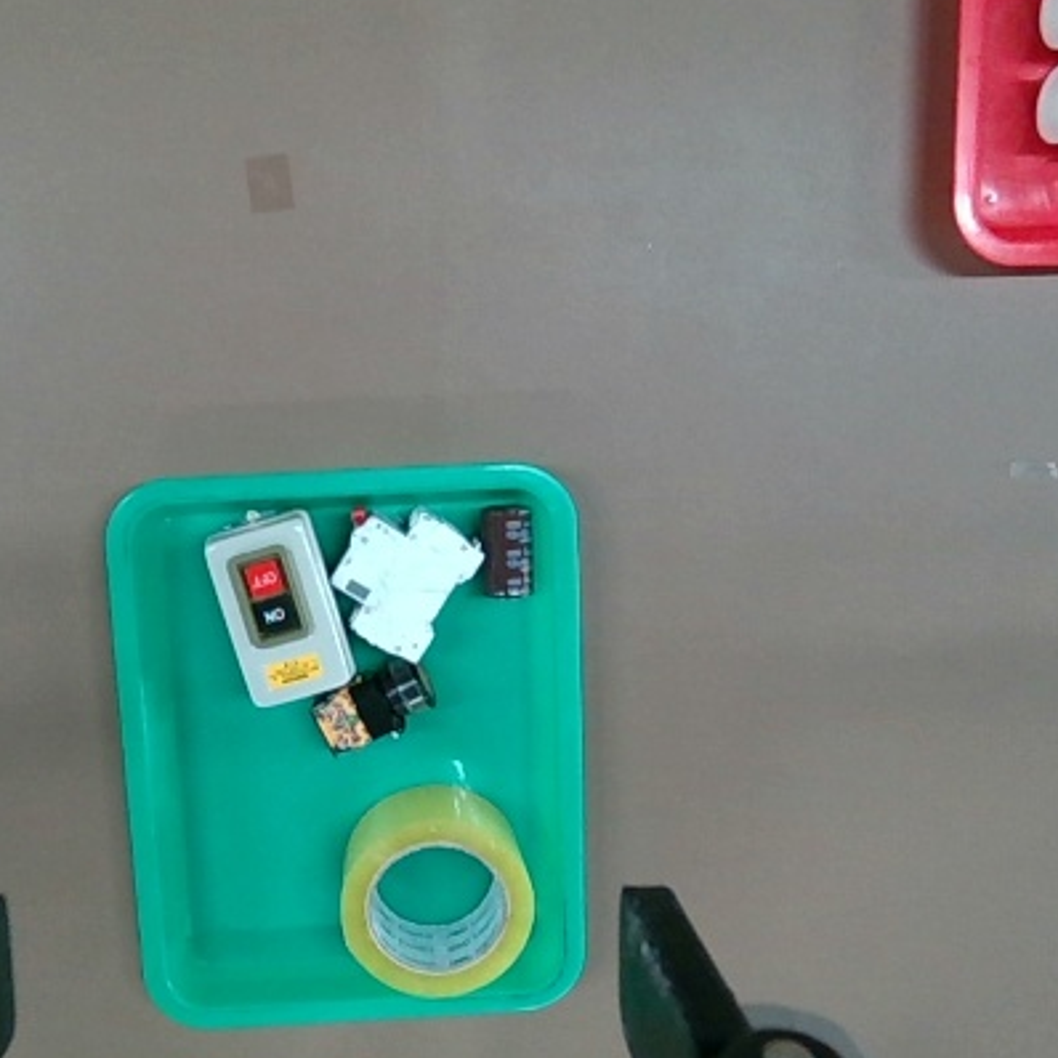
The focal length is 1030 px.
### How wide is the tape where the fingers would close on it?
about 10.7 cm

### Estimate the green tray at (245, 809)'s real width, not how big it looks in the image.
about 26.1 cm

### Estimate depth: the tape.
about 60.0 cm

